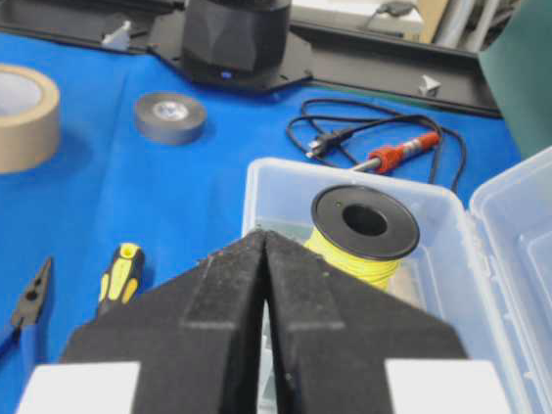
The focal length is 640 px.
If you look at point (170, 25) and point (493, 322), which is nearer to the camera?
point (493, 322)

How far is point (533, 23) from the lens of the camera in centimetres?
77.4

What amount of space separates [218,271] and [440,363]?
5.4 centimetres

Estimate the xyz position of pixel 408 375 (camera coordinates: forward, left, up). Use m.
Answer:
(0.083, -0.017, -0.022)

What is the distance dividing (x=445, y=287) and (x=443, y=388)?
433mm

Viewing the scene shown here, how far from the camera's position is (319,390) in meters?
0.081

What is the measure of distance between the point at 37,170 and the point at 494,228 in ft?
1.308

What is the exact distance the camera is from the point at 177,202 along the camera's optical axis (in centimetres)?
57.0

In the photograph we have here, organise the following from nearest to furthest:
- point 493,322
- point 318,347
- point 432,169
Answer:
point 318,347 → point 493,322 → point 432,169

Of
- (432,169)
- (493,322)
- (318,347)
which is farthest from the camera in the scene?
(432,169)

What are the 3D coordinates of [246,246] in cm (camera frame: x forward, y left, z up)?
(14.5, 0.7, -0.9)

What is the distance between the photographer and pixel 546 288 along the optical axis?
505 mm

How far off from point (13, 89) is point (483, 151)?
0.508m

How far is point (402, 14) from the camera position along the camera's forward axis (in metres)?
1.236

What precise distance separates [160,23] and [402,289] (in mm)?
489

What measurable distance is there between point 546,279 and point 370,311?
456mm

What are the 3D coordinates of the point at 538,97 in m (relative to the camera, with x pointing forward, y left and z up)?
(0.736, -0.301, 0.126)

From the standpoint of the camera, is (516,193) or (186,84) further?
(186,84)

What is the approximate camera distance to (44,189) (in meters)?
0.551

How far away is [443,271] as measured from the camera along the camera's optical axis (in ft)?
1.661

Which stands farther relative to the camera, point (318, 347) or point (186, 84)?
point (186, 84)

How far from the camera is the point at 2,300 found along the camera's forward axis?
45.0 cm

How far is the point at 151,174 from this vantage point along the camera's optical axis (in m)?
0.594
